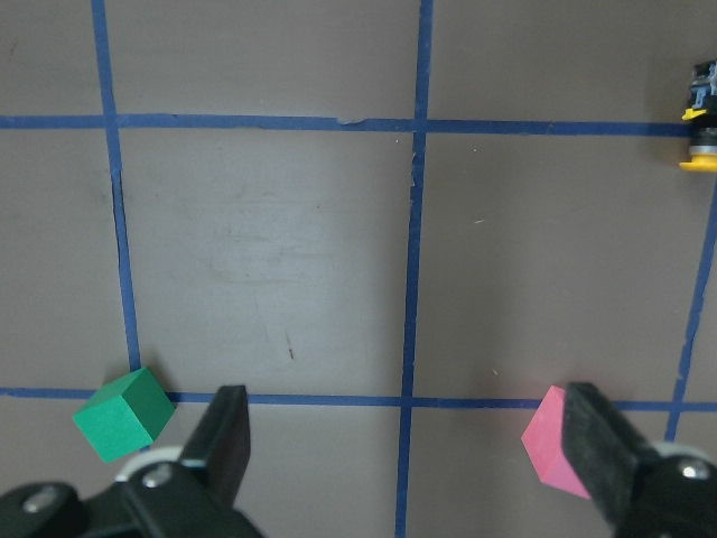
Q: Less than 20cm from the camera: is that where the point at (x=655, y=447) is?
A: yes
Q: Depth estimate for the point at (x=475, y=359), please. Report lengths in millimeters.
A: 456mm
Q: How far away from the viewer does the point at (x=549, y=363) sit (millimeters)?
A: 457mm
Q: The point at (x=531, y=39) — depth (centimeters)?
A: 38.6cm
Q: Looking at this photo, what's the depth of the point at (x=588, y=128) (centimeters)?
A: 40.3cm
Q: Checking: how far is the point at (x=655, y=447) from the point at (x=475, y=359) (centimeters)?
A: 35.0cm
